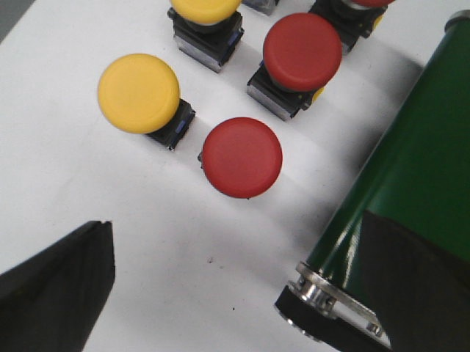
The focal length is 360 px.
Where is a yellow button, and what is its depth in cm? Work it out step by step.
Pixel: (139, 87)
Opposite edges: (98, 93), (179, 93)
Size in the image = 179 − 98 = 81 px
Actual size ≈ 3.7 cm
Depth = focal length × actual size ÷ size in the image = 360 × 3.7 ÷ 81 = 16.4 cm
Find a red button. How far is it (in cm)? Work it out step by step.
Pixel: (242, 152)
Opposite edges: (202, 157), (282, 157)
Size in the image = 282 − 202 = 80 px
Actual size ≈ 3.7 cm
Depth = focal length × actual size ÷ size in the image = 360 × 3.7 ÷ 80 = 16.6 cm
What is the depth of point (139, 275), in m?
0.23
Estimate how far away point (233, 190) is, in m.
0.17
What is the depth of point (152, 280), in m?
0.23
